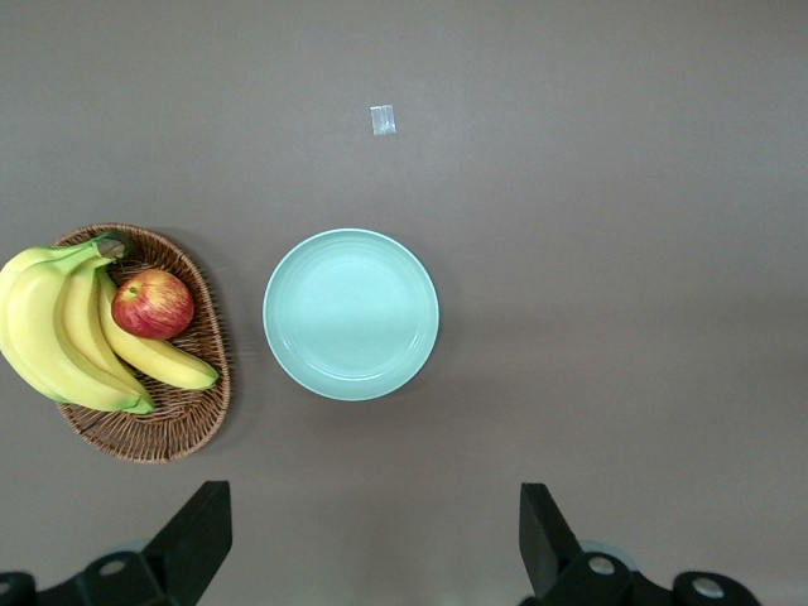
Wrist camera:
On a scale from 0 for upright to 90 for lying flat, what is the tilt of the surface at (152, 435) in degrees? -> 60
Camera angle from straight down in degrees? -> 10
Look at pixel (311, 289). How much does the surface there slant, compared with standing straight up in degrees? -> 87
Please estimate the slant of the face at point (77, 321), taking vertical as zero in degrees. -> 49
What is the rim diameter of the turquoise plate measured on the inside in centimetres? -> 18.6
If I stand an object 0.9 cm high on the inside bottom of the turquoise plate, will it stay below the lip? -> yep
